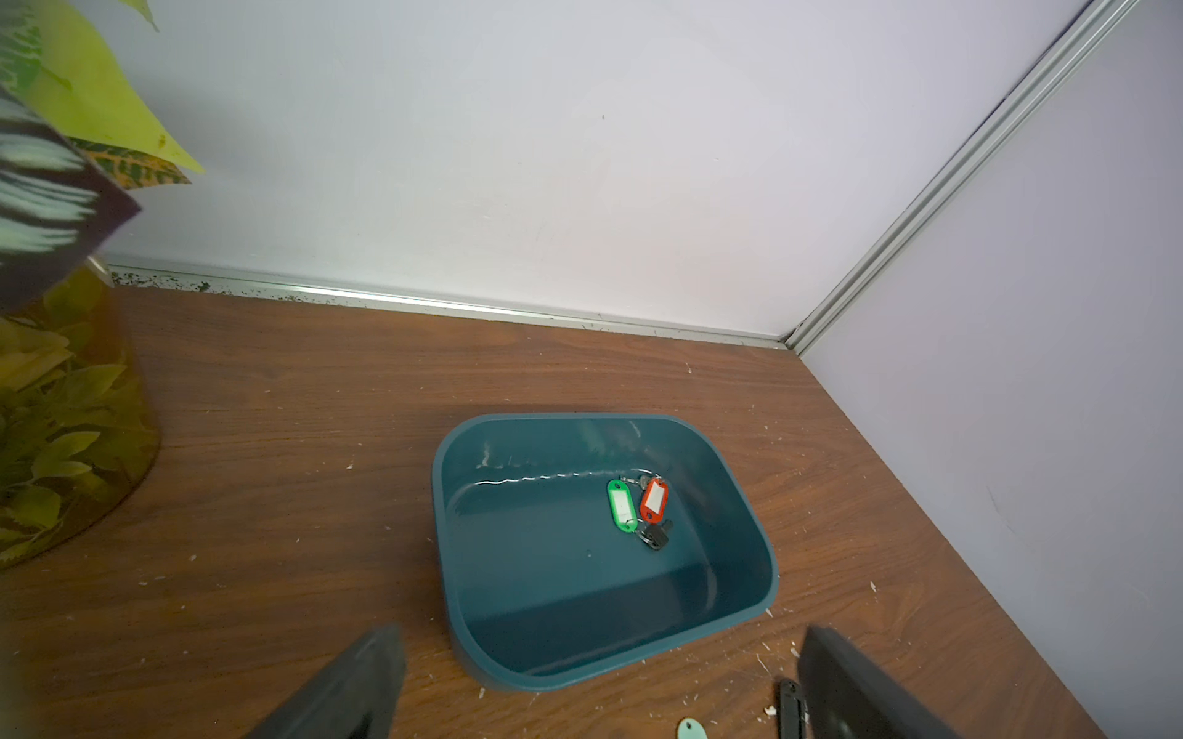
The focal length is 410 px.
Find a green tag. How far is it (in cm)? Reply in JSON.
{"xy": [621, 505], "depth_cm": 37.2}
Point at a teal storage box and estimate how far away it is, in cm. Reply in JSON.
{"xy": [577, 645], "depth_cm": 28.6}
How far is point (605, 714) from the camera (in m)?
0.269
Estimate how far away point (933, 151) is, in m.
0.560
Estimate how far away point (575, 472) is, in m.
0.377
